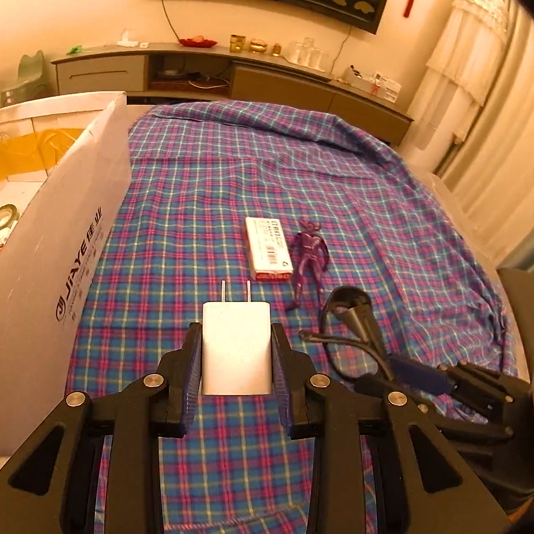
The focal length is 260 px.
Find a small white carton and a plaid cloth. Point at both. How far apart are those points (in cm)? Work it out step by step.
Small white carton: pixel (269, 247), depth: about 26.3 cm
Plaid cloth: pixel (386, 203), depth: about 37.0 cm
Difference in the image plane: about 22.9 cm
Depth difference = 37.0 - 26.3 = 10.7 cm
Distance = sqrt(difference in the image plane^2 + depth difference^2) = sqrt(22.9^2 + 10.7^2) = 25.3 cm
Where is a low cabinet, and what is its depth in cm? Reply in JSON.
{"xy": [237, 75], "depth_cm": 117.8}
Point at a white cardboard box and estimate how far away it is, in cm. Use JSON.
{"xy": [38, 279], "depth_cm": 12.4}
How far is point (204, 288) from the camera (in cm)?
24.1
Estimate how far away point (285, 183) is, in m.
0.364
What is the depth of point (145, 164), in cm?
33.9
